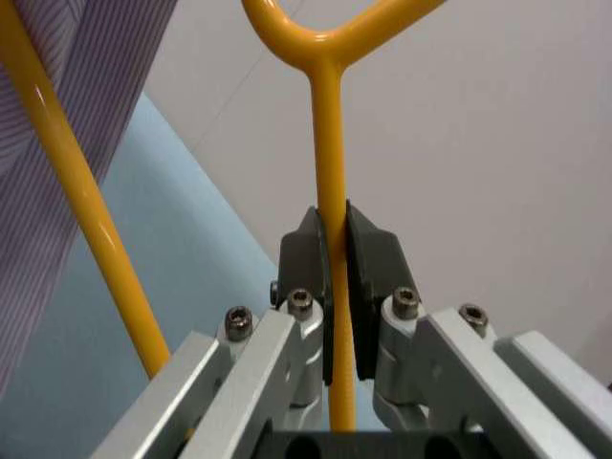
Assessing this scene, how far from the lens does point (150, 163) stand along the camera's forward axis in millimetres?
474

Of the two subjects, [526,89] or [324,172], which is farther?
[526,89]

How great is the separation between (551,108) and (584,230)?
0.17 meters

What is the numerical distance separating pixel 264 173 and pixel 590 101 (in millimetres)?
568

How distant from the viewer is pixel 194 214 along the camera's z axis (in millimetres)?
479

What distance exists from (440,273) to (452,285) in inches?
1.08

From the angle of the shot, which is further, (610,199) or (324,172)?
(610,199)

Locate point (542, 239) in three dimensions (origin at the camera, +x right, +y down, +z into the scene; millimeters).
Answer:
(417, 11, 534)

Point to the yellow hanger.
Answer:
(327, 134)

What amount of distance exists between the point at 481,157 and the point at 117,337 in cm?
62.1

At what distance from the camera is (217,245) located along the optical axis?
1.572 feet

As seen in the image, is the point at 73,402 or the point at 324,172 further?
the point at 73,402

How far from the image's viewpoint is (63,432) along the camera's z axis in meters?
0.44

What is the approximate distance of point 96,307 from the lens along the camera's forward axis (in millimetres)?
449

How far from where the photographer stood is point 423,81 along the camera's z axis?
522mm

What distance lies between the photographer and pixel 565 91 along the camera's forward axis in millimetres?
525

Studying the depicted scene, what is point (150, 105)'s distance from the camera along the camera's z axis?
1.678 feet

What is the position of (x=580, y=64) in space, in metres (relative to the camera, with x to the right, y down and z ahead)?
(0.473, -0.213, 0.522)
